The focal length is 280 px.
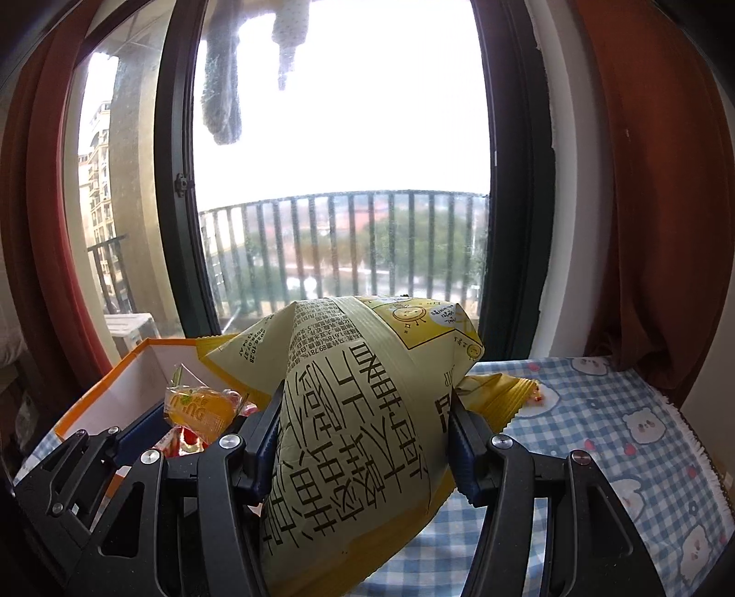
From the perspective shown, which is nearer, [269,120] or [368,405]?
[368,405]

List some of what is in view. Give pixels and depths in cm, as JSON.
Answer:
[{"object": "checked tablecloth", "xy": [597, 413], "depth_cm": 30.9}, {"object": "large yellow chip bag", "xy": [359, 413], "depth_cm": 7.9}]

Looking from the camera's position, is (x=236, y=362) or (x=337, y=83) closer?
(x=236, y=362)

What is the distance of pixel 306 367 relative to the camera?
0.09m

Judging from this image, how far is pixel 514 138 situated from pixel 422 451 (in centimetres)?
60.3

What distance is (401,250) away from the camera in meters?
0.61

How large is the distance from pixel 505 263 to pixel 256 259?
0.58m

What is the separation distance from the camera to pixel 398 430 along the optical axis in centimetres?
7.9

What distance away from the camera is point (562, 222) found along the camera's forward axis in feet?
1.40

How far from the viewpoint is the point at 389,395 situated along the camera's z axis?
84 mm

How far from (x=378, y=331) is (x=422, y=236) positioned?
21.27 inches

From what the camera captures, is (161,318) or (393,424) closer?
(393,424)

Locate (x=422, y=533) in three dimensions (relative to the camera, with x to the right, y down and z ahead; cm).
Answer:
(5.5, 21.3, 21.1)

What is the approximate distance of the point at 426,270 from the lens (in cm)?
62.6

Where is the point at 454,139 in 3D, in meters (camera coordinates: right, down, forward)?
(0.185, -0.369, 0.493)

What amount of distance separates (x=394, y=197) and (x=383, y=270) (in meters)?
0.17

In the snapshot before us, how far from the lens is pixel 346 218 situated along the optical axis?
59.3cm

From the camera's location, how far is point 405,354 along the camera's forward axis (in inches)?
3.66
